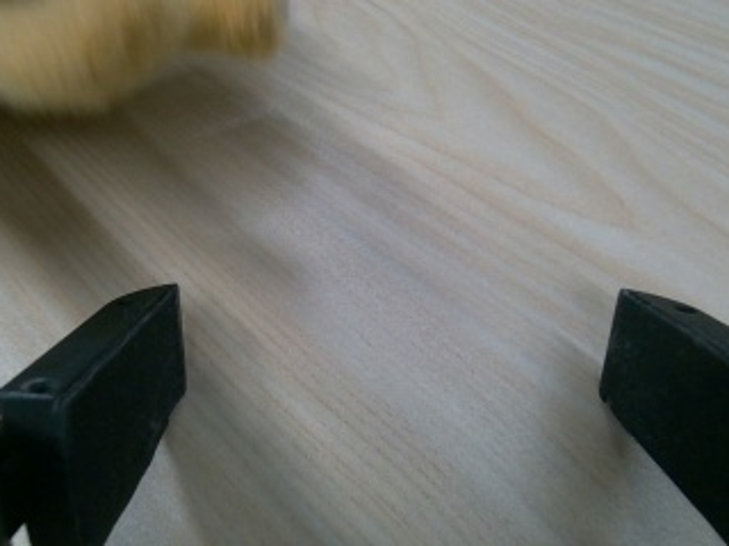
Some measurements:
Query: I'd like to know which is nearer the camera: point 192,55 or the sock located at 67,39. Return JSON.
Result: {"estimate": "sock located at 67,39"}
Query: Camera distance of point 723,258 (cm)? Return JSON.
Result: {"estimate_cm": 11.9}
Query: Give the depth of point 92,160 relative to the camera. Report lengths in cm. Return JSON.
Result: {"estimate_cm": 12.6}
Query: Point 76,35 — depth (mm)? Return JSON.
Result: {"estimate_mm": 99}
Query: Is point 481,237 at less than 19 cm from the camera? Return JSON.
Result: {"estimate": true}
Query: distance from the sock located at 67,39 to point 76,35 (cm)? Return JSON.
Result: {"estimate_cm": 0.2}
